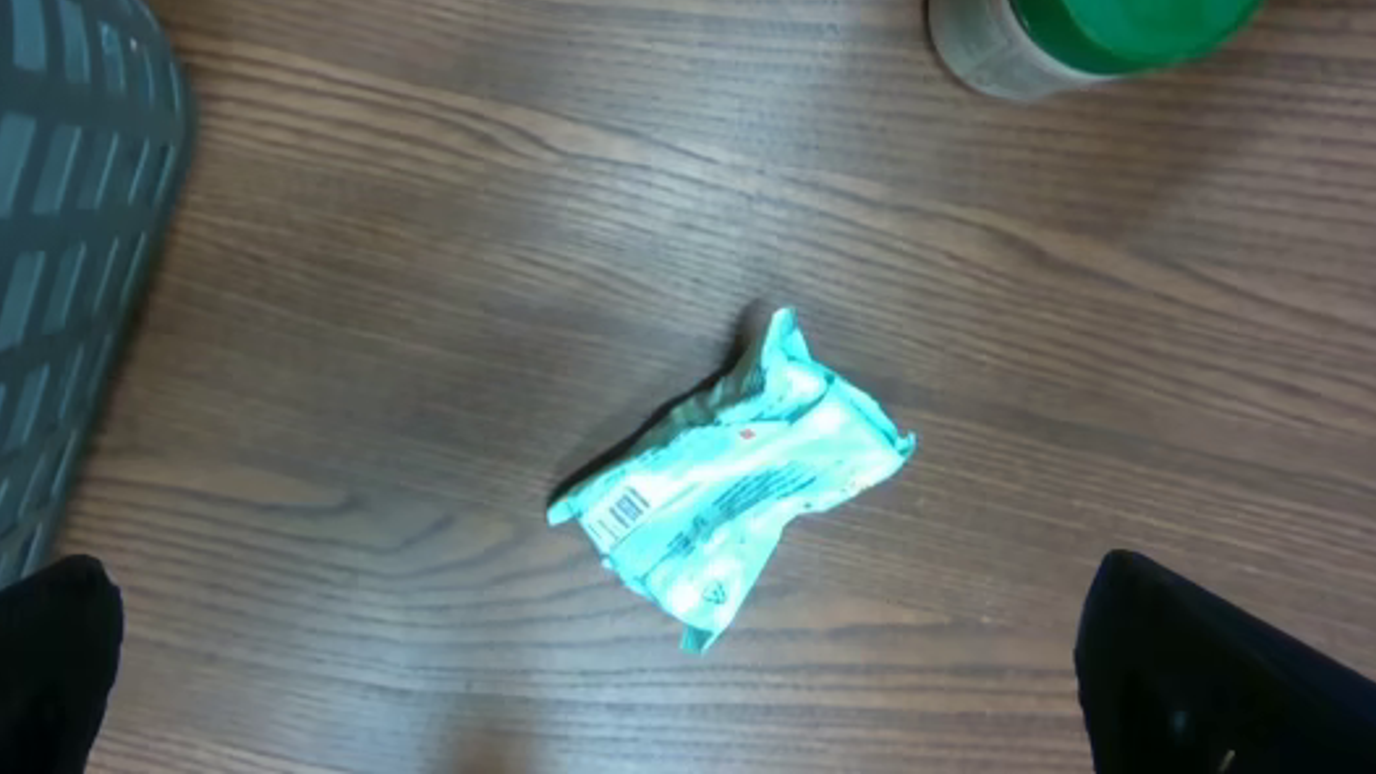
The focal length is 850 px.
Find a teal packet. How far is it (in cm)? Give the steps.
Position in the image: (767, 448)
Endpoints: (622, 582), (841, 379)
Size in the image = sqrt((841 - 622)^2 + (582 - 379)^2) = 299 px
Real size: about 11.3 cm
Depth = focal length * real size / size in the image = 850 * 11.3 / 299 = 32.1 cm
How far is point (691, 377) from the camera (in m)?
0.337
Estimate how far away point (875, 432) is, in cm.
30.5
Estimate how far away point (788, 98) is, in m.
0.324
